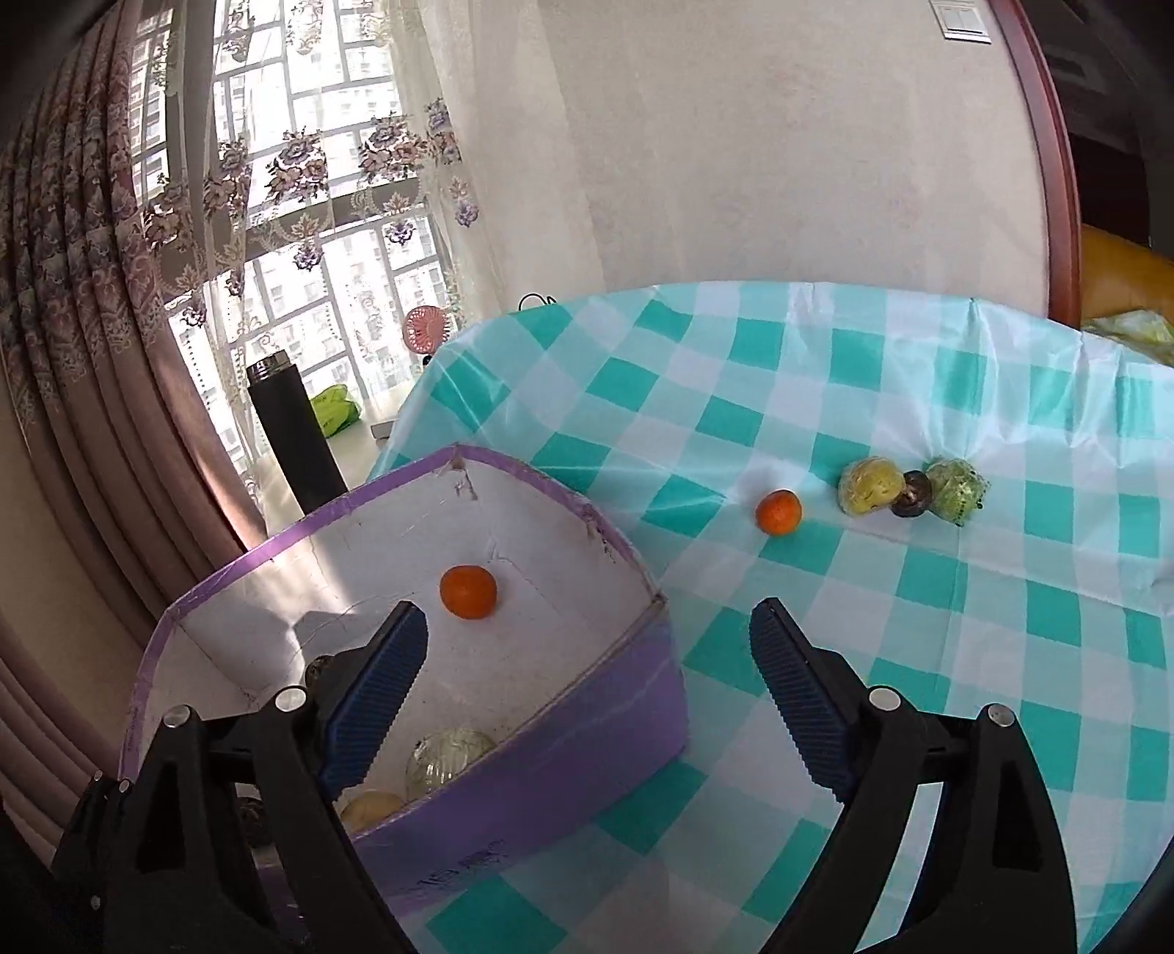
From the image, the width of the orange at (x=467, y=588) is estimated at 0.05 metres.
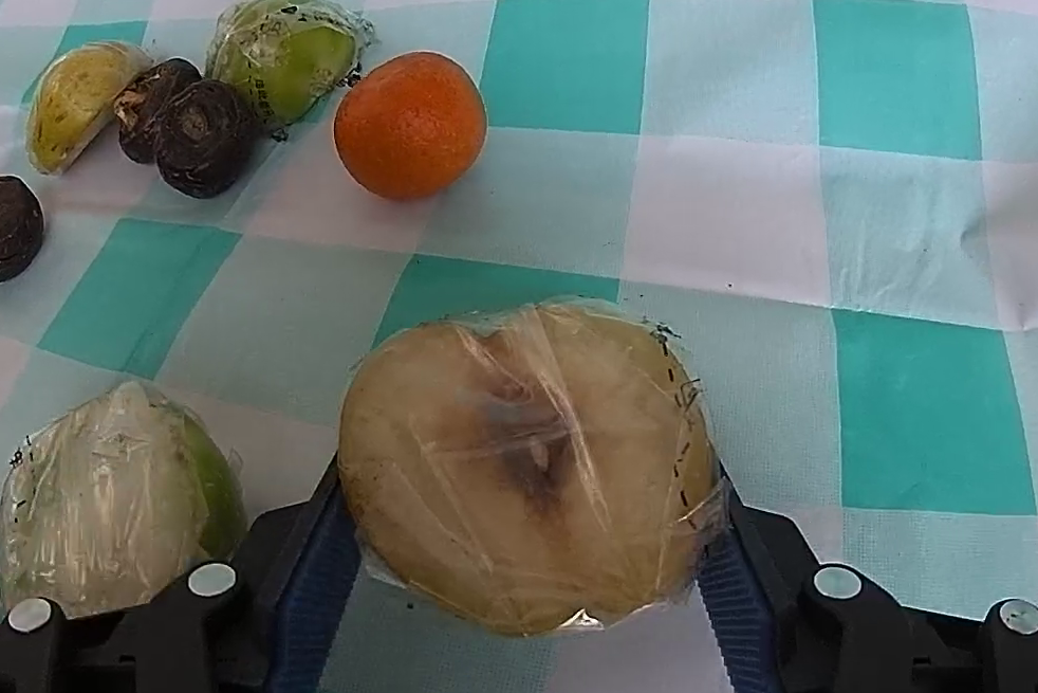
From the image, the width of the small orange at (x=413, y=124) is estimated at 0.04 metres.
